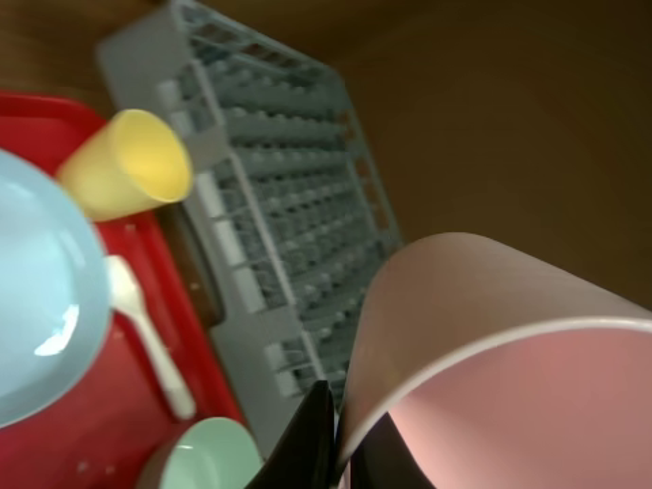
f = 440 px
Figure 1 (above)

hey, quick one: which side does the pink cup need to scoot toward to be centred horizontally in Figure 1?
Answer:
left
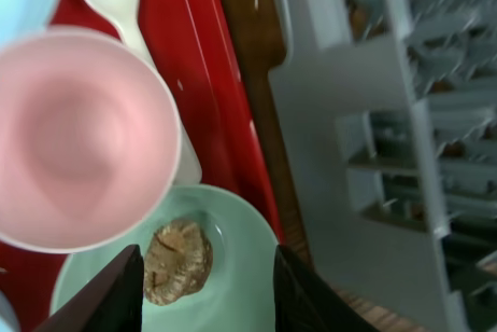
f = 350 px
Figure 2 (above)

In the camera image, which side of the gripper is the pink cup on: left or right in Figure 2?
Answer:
left
